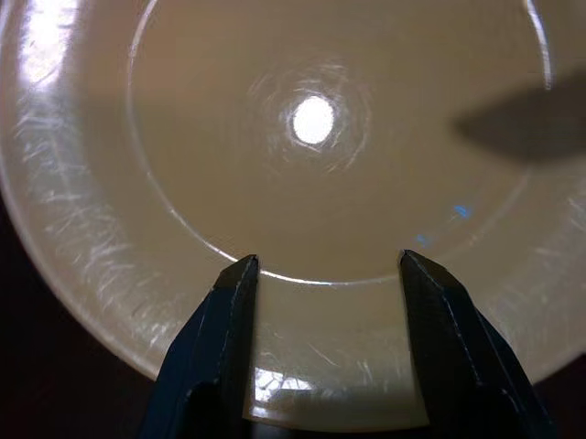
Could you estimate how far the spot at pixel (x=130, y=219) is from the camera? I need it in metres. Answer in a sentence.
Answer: From the viewpoint of this photo, the spot at pixel (x=130, y=219) is 0.111 m away.
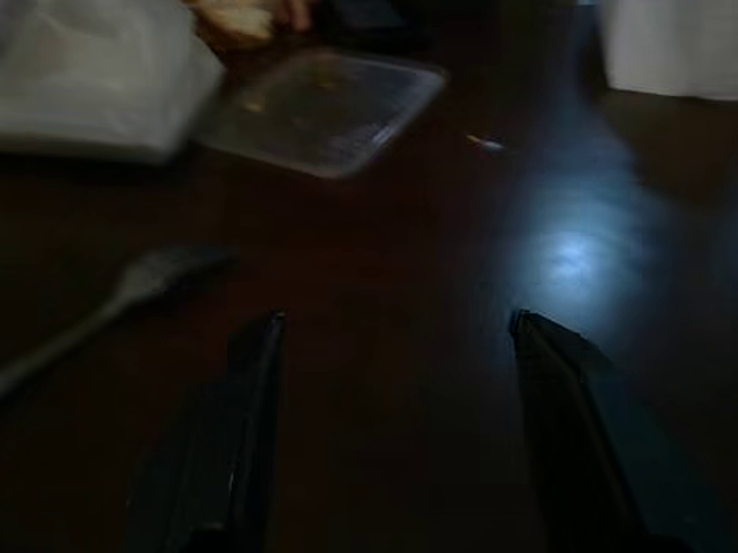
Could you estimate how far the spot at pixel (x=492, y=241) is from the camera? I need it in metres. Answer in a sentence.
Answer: From the viewpoint of this photo, the spot at pixel (x=492, y=241) is 0.291 m away.
